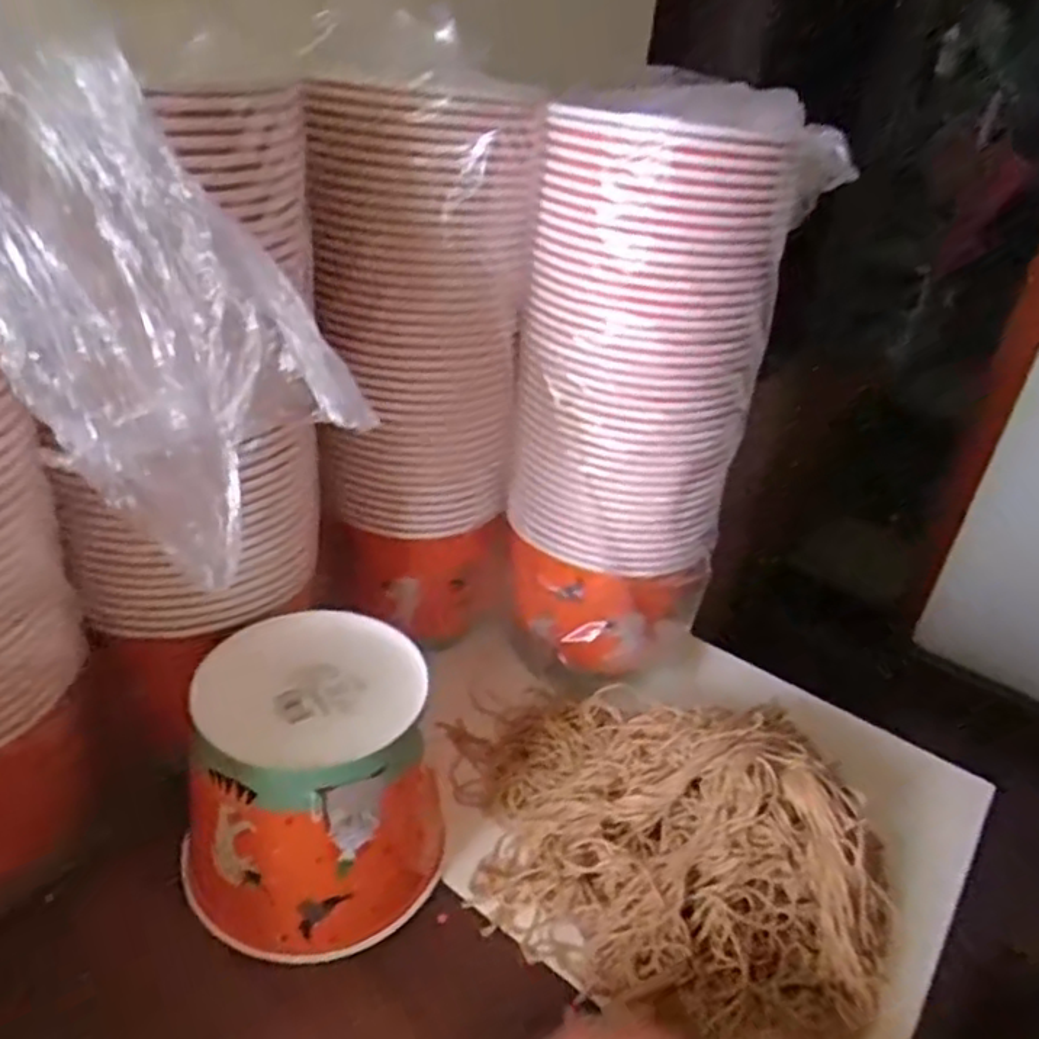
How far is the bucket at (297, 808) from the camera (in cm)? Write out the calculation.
Opposite edges: (314, 609), (312, 964)
Real span: about 21.0 cm
Apparent span = sqrt((314 - 312)^2 + (964 - 609)^2) = 355 px
Focal length: about 810 px
Distance from the camera = focal length * real span / apparent span = 810 * 21.0 / 355 = 47.9 cm
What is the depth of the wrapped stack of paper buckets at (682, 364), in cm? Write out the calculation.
Opposite edges: (693, 72), (620, 675)
Real span: about 43.7 cm
Apparent span = sqrt((693 - 620)^2 + (675 - 72)^2) = 607 px
Distance from the camera = focal length * real span / apparent span = 810 * 43.7 / 607 = 58.3 cm
